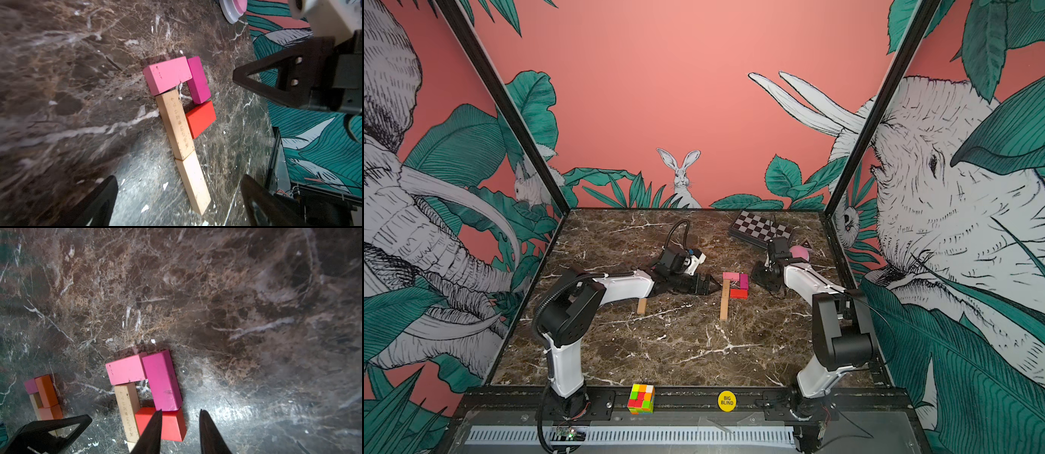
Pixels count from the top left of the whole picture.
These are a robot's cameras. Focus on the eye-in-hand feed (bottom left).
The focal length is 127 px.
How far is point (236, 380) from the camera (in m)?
0.12
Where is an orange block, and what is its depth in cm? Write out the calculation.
Position in the image: (46, 394)
Edges: (41, 376), (51, 406)
Size in pixels = √((51 − 41)² + (406 − 376)²) = 32 px
Physical size ≈ 6.2 cm
Distance from the camera = focal length × physical size ÷ size in pixels = 127 × 6.2 ÷ 32 = 24.6 cm
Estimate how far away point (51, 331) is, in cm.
24.0
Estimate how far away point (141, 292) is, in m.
0.15
